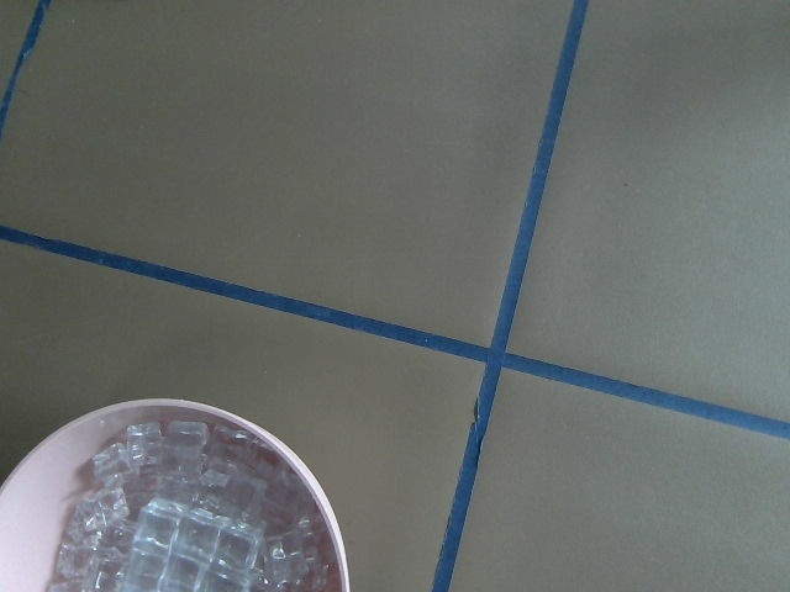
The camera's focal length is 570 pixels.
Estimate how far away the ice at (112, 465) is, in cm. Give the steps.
Physical span ≈ 2.2 cm
Edge pixels: (106, 449), (119, 484)
Apparent span = √((119 − 106)² + (484 − 449)²) = 37 px
Distance = focal length × physical span ÷ apparent span = 570 × 2.2 ÷ 37 = 33.9 cm
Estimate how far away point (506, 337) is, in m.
0.38
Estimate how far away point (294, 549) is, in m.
0.32
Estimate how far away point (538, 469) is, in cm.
36.9
